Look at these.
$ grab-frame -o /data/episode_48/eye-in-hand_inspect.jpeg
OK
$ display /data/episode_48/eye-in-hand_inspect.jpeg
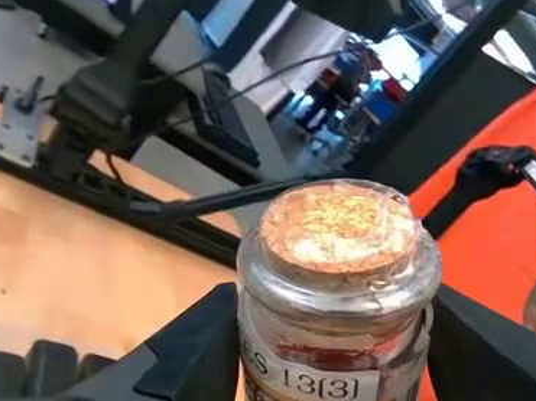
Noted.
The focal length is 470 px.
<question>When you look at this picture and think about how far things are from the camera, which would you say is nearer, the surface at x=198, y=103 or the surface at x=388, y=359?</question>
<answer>The surface at x=388, y=359.</answer>
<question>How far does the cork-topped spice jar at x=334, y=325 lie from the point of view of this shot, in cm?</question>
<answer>7.5 cm.</answer>
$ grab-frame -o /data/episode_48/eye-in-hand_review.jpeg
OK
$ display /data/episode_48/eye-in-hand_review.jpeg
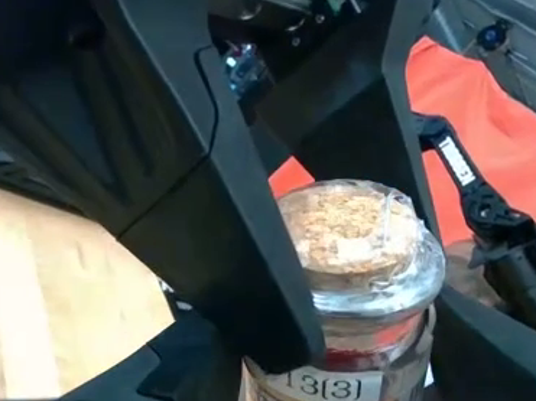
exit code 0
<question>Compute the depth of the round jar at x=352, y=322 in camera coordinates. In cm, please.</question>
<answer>7.7 cm.</answer>
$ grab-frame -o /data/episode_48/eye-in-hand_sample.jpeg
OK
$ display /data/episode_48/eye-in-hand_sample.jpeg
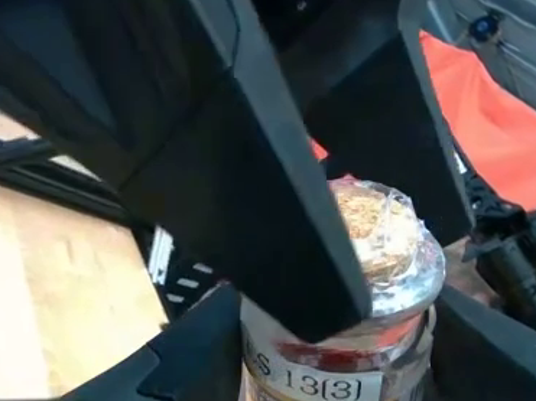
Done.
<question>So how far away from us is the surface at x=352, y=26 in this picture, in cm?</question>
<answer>12.9 cm.</answer>
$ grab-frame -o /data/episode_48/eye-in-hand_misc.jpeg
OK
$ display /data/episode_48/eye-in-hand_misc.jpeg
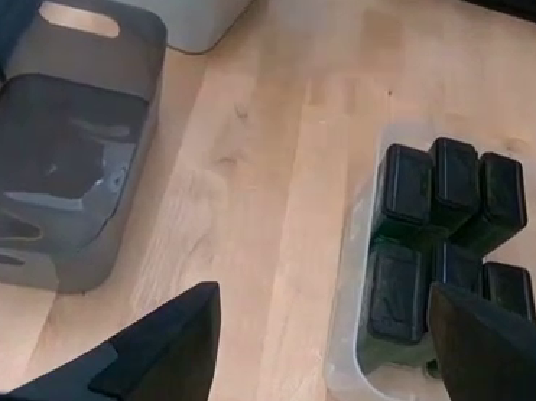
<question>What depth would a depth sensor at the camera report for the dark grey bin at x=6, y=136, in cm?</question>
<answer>36.1 cm.</answer>
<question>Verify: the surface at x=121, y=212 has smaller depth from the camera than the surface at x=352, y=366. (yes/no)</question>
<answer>No.</answer>
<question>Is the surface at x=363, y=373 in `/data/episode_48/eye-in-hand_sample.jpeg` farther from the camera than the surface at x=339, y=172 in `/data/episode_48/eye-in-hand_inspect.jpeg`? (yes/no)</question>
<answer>No.</answer>
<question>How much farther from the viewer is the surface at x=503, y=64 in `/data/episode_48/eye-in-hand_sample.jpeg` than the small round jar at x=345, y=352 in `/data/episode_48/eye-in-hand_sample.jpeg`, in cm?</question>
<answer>350.8 cm.</answer>
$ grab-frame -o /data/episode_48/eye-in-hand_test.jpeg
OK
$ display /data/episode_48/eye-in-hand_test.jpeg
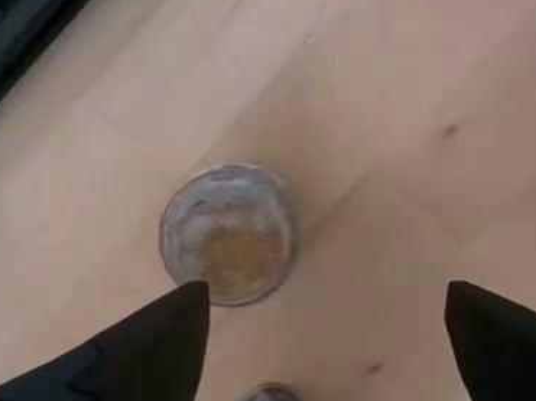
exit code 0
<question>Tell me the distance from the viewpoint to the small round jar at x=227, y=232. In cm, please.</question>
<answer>11.9 cm.</answer>
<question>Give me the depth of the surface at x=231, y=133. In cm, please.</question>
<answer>17.1 cm.</answer>
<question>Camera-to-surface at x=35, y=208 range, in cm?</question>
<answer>17.4 cm.</answer>
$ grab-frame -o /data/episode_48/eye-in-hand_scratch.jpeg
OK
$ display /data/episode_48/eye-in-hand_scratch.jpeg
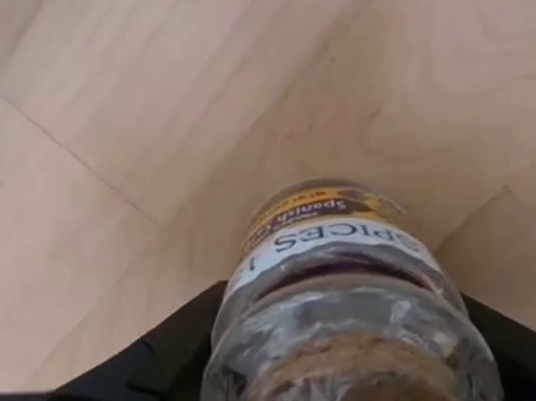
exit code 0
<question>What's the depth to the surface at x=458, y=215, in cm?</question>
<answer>9.9 cm.</answer>
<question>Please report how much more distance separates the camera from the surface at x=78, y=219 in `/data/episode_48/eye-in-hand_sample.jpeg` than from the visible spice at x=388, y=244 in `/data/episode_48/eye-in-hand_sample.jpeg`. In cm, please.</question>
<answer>56.7 cm.</answer>
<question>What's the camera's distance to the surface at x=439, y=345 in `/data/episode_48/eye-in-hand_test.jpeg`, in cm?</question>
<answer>18.1 cm.</answer>
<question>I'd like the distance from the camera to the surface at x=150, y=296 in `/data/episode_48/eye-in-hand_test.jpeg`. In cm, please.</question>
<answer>17.9 cm.</answer>
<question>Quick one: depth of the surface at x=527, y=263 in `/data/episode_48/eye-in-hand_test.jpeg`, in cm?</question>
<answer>17.6 cm.</answer>
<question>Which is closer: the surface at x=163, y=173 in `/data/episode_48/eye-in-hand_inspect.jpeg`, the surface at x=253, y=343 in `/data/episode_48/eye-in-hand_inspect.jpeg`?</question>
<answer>The surface at x=253, y=343 in `/data/episode_48/eye-in-hand_inspect.jpeg`.</answer>
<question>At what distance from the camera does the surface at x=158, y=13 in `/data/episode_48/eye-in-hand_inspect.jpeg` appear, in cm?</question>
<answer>55.2 cm.</answer>
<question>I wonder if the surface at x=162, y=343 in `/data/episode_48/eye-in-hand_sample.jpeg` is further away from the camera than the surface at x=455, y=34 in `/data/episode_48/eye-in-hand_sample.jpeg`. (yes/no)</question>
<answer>No.</answer>
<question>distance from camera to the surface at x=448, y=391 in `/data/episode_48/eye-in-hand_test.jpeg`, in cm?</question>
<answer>18.3 cm.</answer>
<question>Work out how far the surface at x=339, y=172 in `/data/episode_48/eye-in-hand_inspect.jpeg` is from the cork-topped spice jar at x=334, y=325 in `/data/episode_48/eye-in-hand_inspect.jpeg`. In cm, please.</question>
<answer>65.3 cm.</answer>
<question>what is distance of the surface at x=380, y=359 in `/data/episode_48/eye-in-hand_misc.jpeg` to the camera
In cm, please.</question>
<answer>26.7 cm.</answer>
